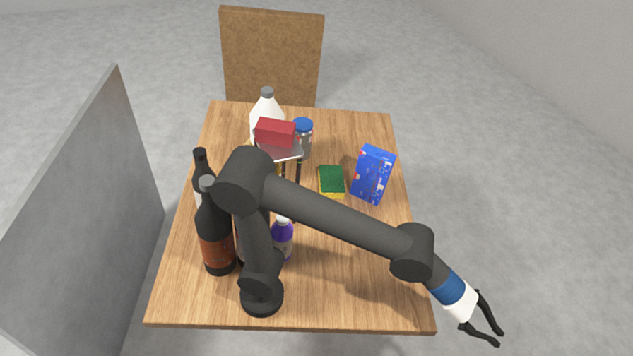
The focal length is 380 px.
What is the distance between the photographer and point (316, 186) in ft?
3.68

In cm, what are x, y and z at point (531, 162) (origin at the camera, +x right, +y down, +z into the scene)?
(137.7, -9.7, 241.7)

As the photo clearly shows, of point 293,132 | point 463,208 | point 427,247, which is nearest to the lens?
point 427,247

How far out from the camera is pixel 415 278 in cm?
68.4

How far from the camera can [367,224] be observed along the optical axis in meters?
0.64

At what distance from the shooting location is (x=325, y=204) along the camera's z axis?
0.61 m

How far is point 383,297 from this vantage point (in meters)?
0.91

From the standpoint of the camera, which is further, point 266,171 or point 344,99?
point 344,99

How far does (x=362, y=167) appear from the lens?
40.35 inches

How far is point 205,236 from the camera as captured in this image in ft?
2.55

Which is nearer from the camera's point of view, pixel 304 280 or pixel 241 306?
pixel 241 306

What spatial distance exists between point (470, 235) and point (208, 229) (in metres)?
1.60

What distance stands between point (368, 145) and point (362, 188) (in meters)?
0.14

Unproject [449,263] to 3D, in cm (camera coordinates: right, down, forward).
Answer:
(65.0, 41.9, 184.4)

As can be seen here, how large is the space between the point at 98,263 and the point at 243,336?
62.3 cm

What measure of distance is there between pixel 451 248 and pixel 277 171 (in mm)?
1213

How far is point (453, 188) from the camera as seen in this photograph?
7.198 ft

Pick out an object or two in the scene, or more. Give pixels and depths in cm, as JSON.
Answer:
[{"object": "sponge", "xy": [331, 181], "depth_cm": 109.8}, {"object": "box", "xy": [371, 173], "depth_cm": 102.0}, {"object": "bottle", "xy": [215, 232], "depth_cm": 76.6}]
